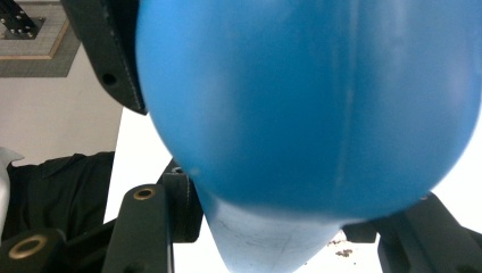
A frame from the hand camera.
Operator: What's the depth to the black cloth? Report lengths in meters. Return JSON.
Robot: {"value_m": 0.371}
